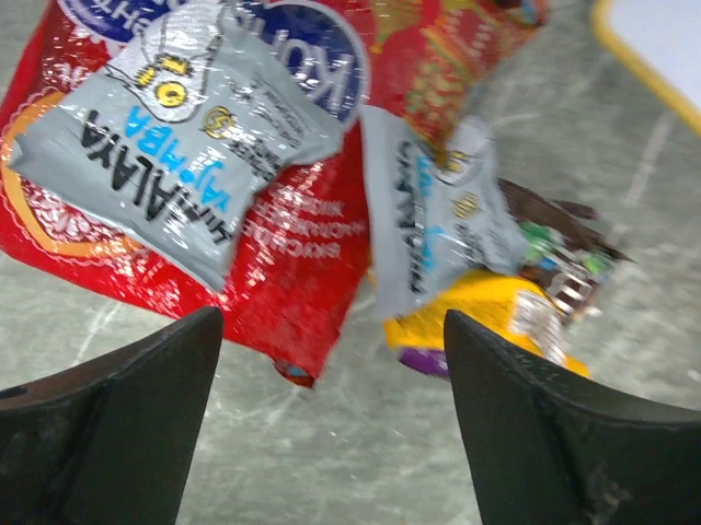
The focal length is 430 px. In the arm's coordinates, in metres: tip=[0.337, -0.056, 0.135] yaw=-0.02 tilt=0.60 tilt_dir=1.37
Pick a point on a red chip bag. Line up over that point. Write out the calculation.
Red chip bag: at (297, 275)
Going straight down, the gripper lands at: (339, 271)
Error right in the picture ≈ -0.020 m
Error up in the picture ≈ 0.002 m
Picture right, in the arm's axes = (cos(yaw), sin(yaw)) = (cos(-0.02), sin(-0.02)) = (1.000, -0.020)
Picture up, in the arm's axes = (-sin(yaw), cos(yaw)) = (0.020, 1.000)
Move = error right × picture right + error up × picture up = -0.020 × (1.000, -0.020) + 0.002 × (0.020, 1.000) = (-0.020, 0.002) m
Target = tip + move = (0.337, -0.056) + (-0.020, 0.002) = (0.317, -0.054) m
Length of the move = √((-0.020)² + 0.002²) = 0.02010 m
Lined up before the move (within 0.02 m)? 0.02010 ≥ 0.02, so no
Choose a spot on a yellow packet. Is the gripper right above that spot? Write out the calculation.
Yellow packet: at (482, 312)
Going straight down, the gripper lands at: (339, 271)
Error right in the picture ≈ 0.069 m
Error up in the picture ≈ -0.022 m
Picture right, in the arm's axes = (cos(yaw), sin(yaw)) = (cos(-0.02), sin(-0.02)) = (1.000, -0.020)
Picture up, in the arm's axes = (-sin(yaw), cos(yaw)) = (0.020, 1.000)
Move = error right × picture right + error up × picture up = 0.069 × (1.000, -0.020) + (-0.022) × (0.020, 1.000) = (0.069, -0.023) m
Target = tip + move = (0.337, -0.056) + (0.069, -0.023) = (0.406, -0.079) m
Length of the move = √(0.069² + (-0.023)²) = 0.073 m
Lined up (within 0.02 m)? 0.073 ≥ 0.02, so no
